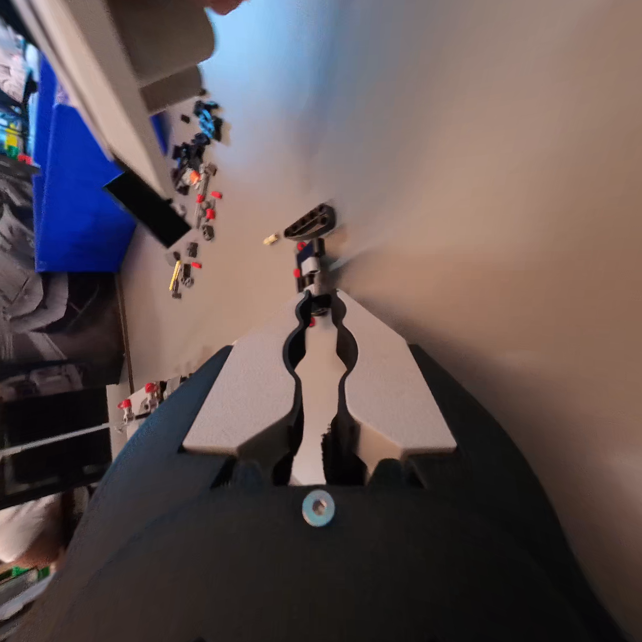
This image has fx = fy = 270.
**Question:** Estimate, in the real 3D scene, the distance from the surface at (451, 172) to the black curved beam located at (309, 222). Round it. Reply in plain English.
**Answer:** It's about 8 cm.

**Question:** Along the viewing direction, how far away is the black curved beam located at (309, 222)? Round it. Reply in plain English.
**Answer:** That's 17 cm.

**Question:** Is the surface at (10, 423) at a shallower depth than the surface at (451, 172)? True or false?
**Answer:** False.

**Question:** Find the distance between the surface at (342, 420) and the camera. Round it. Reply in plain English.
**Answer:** The camera is 8 cm from the surface at (342, 420).

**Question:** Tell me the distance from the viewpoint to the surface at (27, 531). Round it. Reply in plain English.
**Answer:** About 103 cm.

